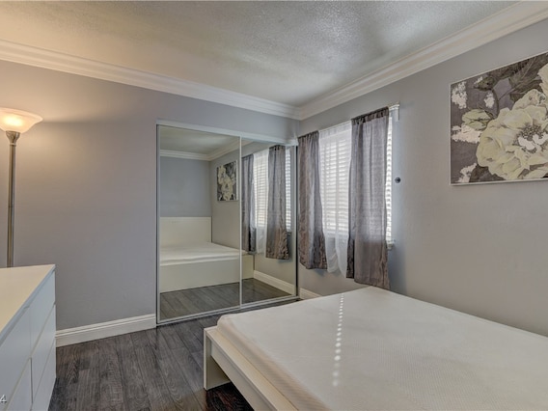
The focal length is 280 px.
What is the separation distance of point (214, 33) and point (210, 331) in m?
2.17

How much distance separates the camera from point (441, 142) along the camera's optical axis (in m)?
2.34

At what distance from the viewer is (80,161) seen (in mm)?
2462

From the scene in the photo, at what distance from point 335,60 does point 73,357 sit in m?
3.37

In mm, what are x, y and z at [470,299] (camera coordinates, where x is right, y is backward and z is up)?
(1459, -2174, -702)

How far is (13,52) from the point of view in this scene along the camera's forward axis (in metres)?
2.18

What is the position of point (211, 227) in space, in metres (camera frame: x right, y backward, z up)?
(-0.76, -3.38, -0.26)

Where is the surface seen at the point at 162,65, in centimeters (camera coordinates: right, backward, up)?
(-104, -255, 130)

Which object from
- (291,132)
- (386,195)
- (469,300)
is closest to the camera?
(469,300)

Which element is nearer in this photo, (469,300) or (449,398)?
(449,398)

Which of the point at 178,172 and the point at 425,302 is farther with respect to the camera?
the point at 178,172

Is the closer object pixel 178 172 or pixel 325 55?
pixel 325 55

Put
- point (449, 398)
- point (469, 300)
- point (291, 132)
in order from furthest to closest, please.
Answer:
point (291, 132) → point (469, 300) → point (449, 398)

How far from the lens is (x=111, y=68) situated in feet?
8.33

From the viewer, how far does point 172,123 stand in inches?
114

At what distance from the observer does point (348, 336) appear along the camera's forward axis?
171cm

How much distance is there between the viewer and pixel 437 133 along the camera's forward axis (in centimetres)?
236

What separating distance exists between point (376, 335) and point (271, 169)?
8.04 feet

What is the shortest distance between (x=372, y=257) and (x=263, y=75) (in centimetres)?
208

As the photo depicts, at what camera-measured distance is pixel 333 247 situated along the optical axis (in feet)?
10.8

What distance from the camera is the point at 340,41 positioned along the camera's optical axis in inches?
88.6

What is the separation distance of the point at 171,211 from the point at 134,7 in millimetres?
1850

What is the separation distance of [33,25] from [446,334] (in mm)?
3497
